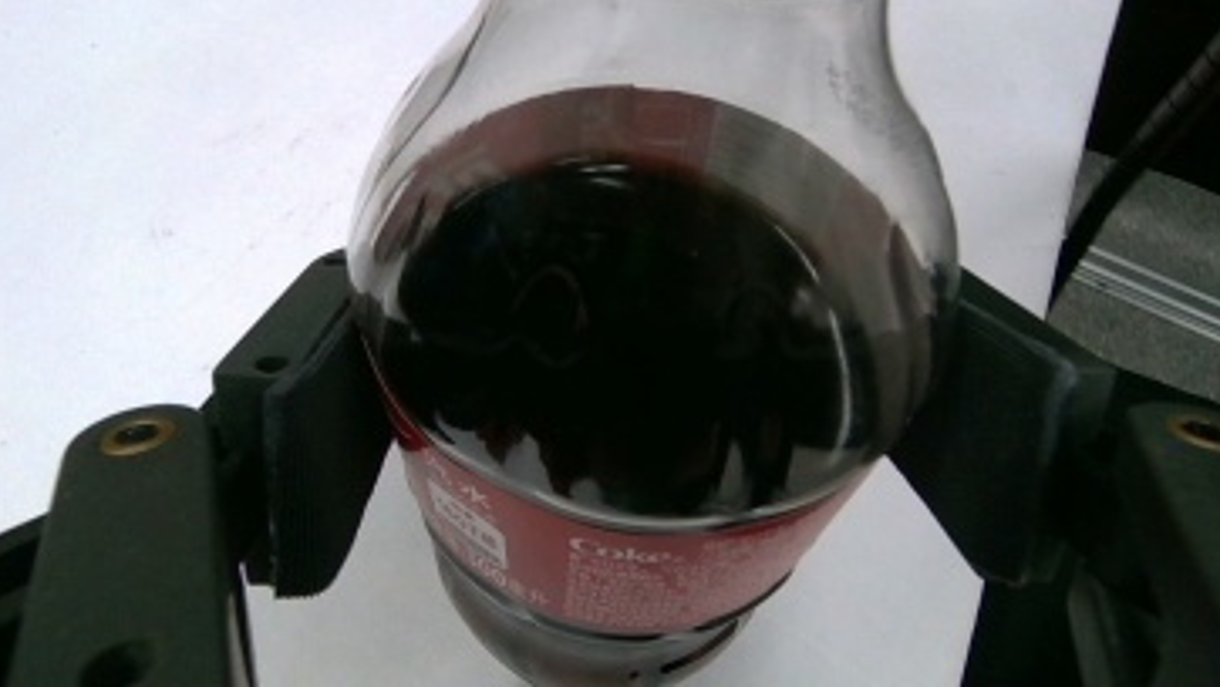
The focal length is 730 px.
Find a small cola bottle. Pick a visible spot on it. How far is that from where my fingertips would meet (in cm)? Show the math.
Where the fingertips would meet: pixel (642, 325), depth ≈ 11.2 cm
Small cola bottle: pixel (652, 260), depth ≈ 6.5 cm
Ahead = object depth − fingertip depth = 6.5 − 11.2 = -4.7 cm
Right of the fingertips ≈ -0.4 cm
Down from the fingertips ≈ -0.8 cm
Total distance = √(ahead² + right² + down²) = √((-4.7)² + (-0.4)² + (-0.8)²) = 4.8 cm
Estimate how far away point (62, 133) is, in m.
0.28
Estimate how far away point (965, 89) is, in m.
0.32
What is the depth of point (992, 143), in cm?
30.0
